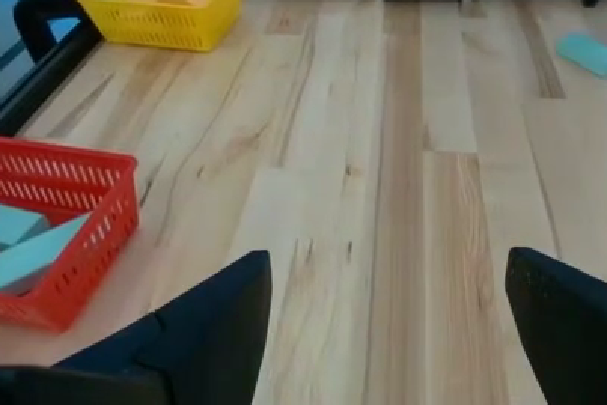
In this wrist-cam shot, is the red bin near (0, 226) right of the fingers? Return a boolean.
false

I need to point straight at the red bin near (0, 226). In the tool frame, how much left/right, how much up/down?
left: 245 millimetres / down: 83 millimetres

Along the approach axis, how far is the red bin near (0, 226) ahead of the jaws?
203 millimetres

